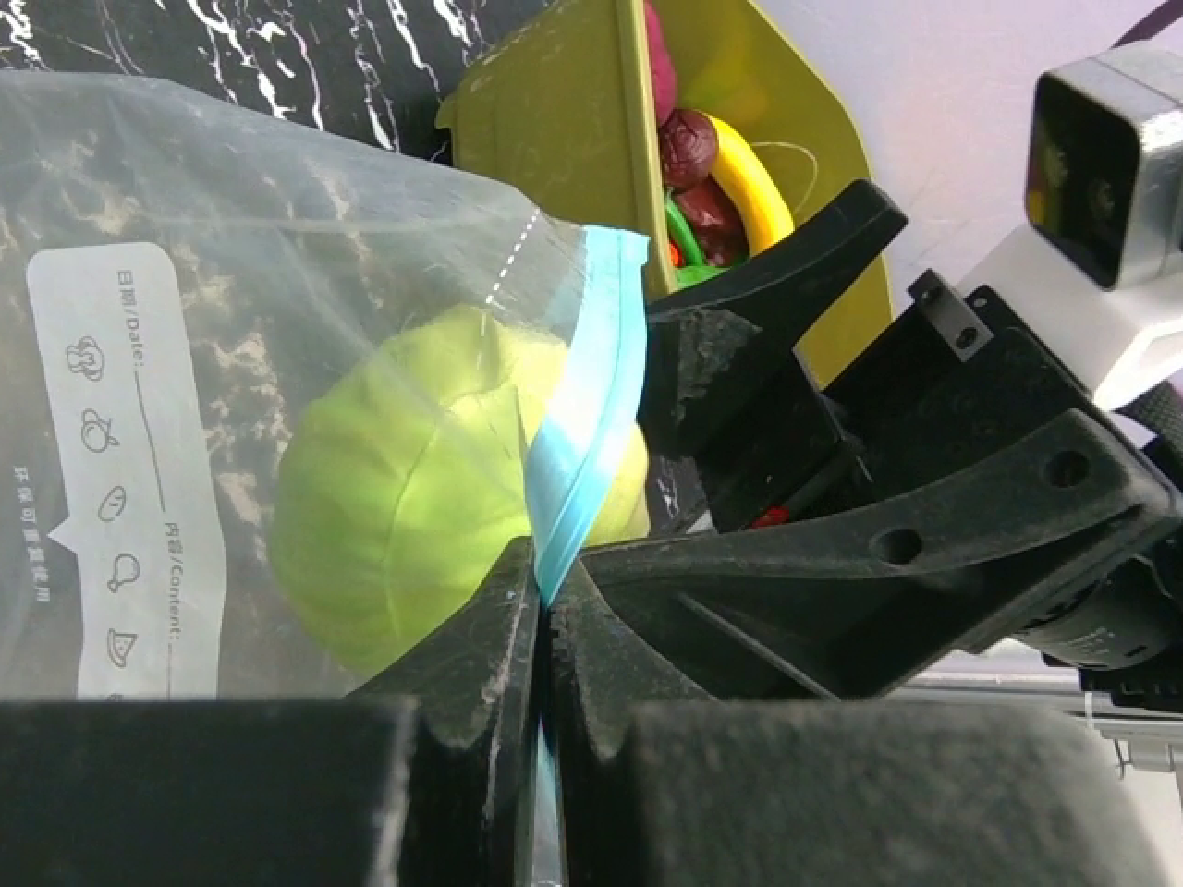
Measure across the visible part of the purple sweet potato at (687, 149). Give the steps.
True size ≈ 5.6 cm
Endpoints: (687, 109), (687, 189)
Apparent size = 189 − 109 = 80 px
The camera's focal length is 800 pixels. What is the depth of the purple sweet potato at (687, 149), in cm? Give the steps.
Distance from the camera = focal length × true size ÷ apparent size = 800 × 5.6 ÷ 80 = 56.0 cm
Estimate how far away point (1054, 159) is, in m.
0.19
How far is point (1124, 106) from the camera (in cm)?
16.1
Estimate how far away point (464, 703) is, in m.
0.07
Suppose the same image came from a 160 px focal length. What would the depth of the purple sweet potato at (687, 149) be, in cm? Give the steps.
Distance from the camera = focal length × true size ÷ apparent size = 160 × 5.6 ÷ 80 = 11.2 cm
